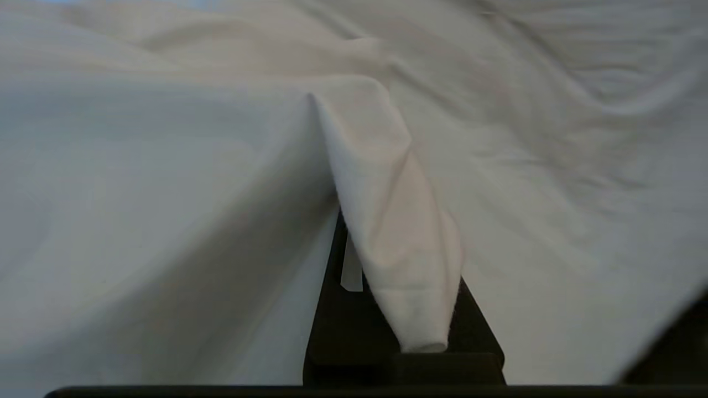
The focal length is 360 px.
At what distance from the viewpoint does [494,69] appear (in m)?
0.450

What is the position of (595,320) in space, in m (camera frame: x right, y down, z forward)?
(0.275, 0.137, 0.410)

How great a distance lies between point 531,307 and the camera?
410mm

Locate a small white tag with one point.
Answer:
(351, 271)

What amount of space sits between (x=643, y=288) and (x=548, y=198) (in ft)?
0.494

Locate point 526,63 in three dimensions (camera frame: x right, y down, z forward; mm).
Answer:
(221, -178, 463)

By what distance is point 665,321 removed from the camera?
0.419 meters

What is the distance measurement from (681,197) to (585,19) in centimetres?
26.4

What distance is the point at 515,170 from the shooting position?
1.498ft

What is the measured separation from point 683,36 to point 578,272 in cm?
30.9

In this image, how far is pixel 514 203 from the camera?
447 mm

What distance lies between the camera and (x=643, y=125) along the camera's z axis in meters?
0.461

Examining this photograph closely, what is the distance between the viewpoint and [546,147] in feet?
1.514

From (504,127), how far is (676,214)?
0.820 feet

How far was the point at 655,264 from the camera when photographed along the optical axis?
17.28 inches
